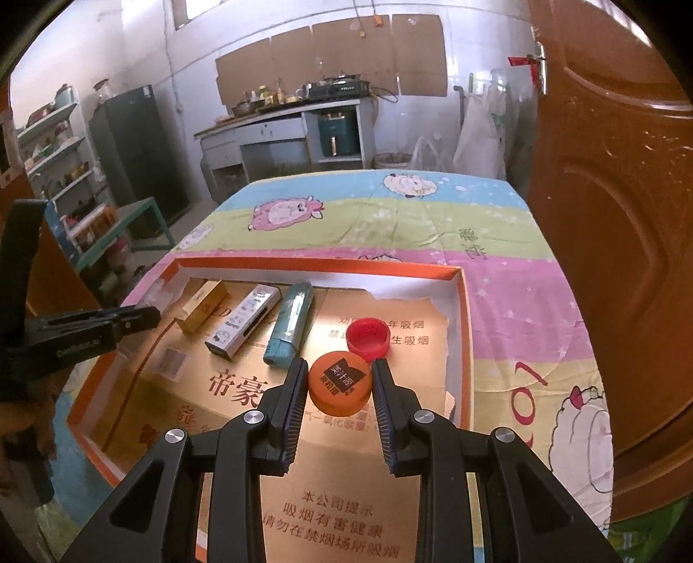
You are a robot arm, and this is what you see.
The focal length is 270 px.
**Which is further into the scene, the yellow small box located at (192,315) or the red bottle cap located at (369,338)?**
the yellow small box

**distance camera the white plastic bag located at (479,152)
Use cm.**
99.1 centimeters

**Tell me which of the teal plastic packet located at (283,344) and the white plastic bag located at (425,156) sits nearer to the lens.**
the teal plastic packet

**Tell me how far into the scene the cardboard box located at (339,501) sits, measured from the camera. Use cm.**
11.5 centimeters

